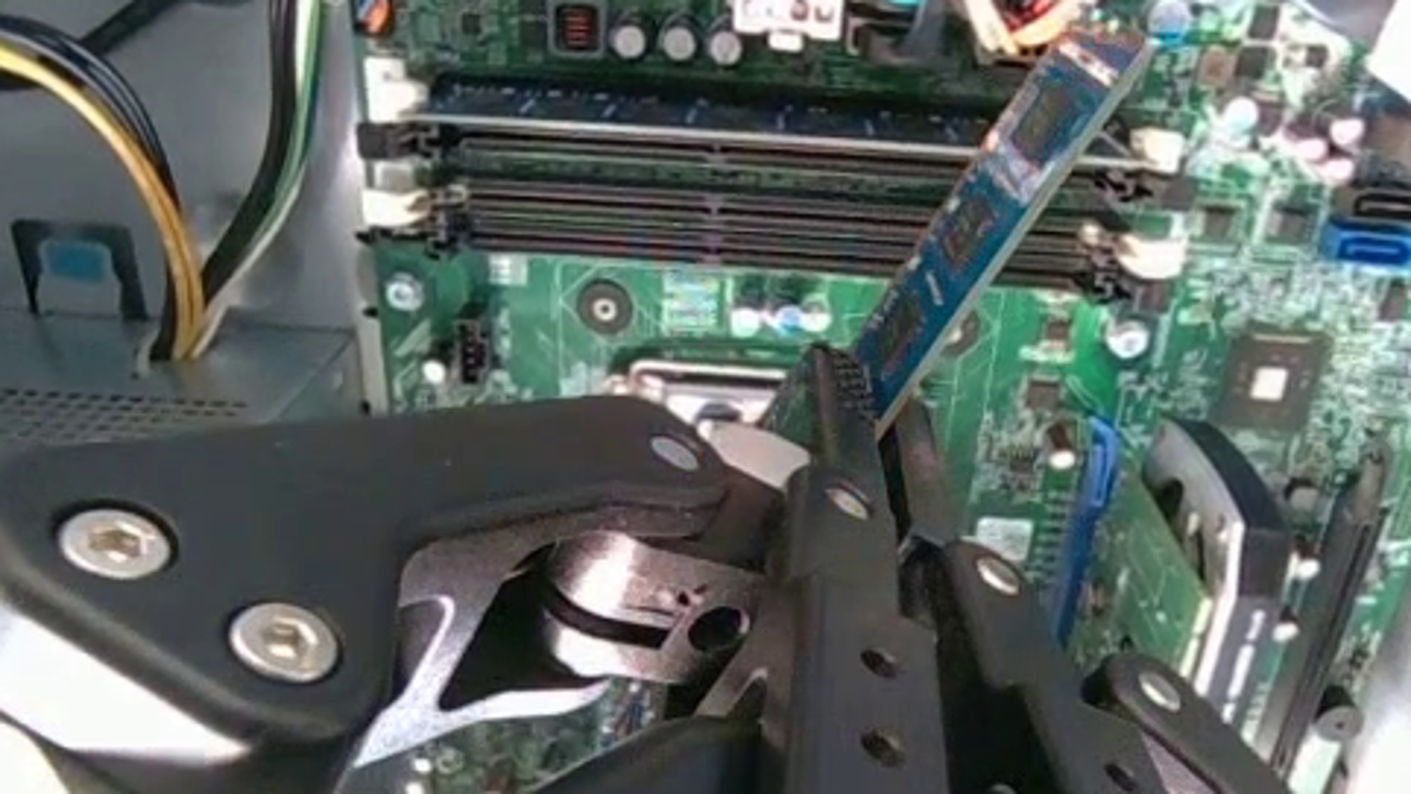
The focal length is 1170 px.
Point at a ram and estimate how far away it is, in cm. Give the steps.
Pixel: (1008, 206)
Edges: (867, 376), (1113, 33)
Size in pixels = √((1113 − 867)² + (376 − 33)²) = 422 px
Real size ≈ 5.6 cm
Depth = focal length × real size ÷ size in pixels = 1170 × 5.6 ÷ 422 = 15.5 cm
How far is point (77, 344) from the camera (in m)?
0.251
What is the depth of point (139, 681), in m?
0.068
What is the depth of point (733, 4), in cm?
19.9
